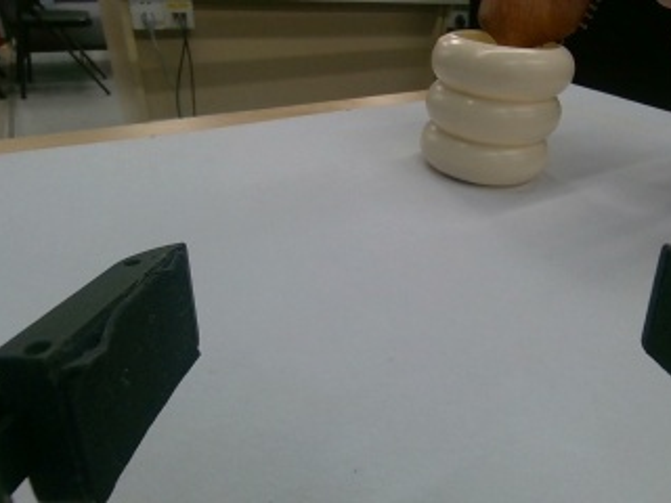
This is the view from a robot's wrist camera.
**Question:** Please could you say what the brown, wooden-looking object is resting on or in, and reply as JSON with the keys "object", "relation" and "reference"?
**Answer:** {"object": "brown wooden-looking object", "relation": "on top of", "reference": "cream ringed object"}

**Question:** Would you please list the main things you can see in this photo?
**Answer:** I can see dark gripper fingers, a pale table, a cream ringed object with a brown item on top, wall sockets with cables, and part of a chair in the background.

**Question:** How long would a straight line from the point at (x=640, y=66) to the spot seen at (x=495, y=112) be?
**Answer:** 681 millimetres.

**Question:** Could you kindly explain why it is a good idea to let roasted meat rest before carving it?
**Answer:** Resting lets the juices settle back through the meat, so it stays moister when carved.

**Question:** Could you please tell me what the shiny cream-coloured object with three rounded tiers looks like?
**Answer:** A stack of rings

**Question:** Tell me if the spot seen at (x=495, y=112) is nearer to the camera than 200 millimetres.
**Answer:** No.

